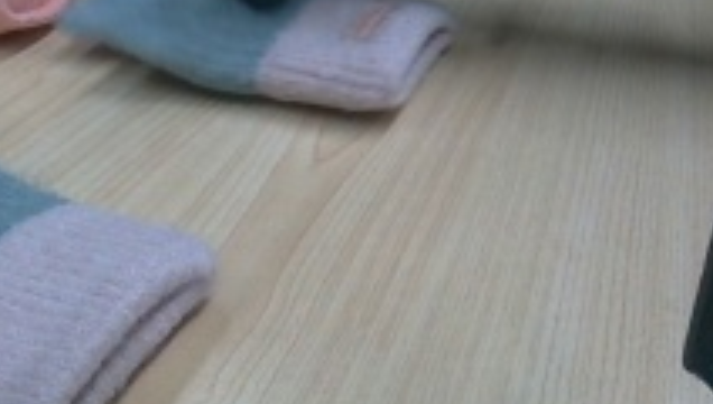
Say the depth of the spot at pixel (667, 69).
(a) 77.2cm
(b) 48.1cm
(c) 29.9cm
c
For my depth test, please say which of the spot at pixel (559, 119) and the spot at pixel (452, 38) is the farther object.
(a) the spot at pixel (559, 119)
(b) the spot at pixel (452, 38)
b
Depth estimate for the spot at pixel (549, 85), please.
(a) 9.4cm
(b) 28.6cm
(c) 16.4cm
b
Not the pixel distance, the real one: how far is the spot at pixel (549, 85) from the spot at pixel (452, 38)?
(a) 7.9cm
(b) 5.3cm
b
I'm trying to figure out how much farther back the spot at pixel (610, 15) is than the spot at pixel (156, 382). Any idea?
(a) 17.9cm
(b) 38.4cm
a
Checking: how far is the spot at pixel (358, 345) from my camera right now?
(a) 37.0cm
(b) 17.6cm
b
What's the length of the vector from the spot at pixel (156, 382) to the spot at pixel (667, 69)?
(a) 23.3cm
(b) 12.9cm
a
